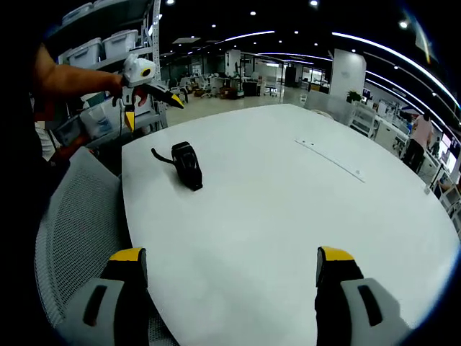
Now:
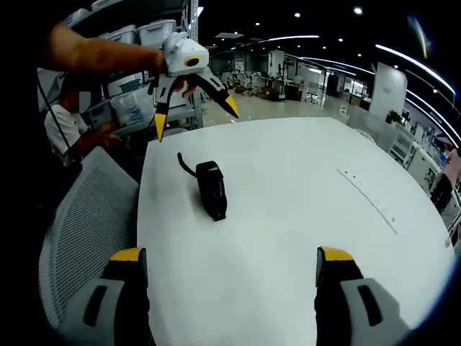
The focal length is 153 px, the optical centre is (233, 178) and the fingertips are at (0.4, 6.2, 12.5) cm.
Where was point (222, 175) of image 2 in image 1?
[194, 151]
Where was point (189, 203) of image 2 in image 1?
[168, 183]
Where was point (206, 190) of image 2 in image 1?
[182, 164]
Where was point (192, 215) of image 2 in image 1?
[172, 190]
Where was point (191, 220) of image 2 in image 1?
[172, 195]
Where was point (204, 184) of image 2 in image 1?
[180, 160]
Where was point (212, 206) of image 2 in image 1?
[189, 179]
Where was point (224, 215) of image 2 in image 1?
[201, 185]
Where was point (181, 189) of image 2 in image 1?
[159, 175]
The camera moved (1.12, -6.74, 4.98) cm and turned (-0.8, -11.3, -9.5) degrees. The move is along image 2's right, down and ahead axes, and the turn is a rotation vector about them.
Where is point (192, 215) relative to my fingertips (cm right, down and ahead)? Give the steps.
Same point in image 1: (172, 190)
Lens distortion: small
Without the rotation = (172, 190) rotated by (0.8, 11.3, 9.5) degrees = (204, 180)
Disparity in y = 180 - 215 = -35 px
Pixels from centre = 180 - 178 = 2 px
Depth = (focal length * move down - pixels from centre * move ahead) / disparity = (153 * (-6.74) - 2 * 4.98) / (-35) = (-1031.22 - 9.96) / (-35) = -1041.18 / (-35) = 29.7 cm
Right of the camera ~ -8.3 cm
Down from the camera ~ 7.5 cm
Offset = (right, down, depth) - fingertips = (-8.3, 7.5, 29.7) - (0.4, 6.2, 12.5) = (-8.7, 1.3, 17.2) cm
Between the fingers? no
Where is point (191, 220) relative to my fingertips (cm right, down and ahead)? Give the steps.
Same point in image 1: (172, 195)
Lens distortion: too large to triangulate
Estimated depth ~ 28.6 cm
Right of the camera ~ -8.3 cm
Down from the camera ~ 8.4 cm
Offset = (right, down, depth) - fingertips = (-8.3, 8.4, 28.6) - (0.4, 6.2, 12.5) = (-8.7, 2.2, 16.1) cm
Between the fingers? no
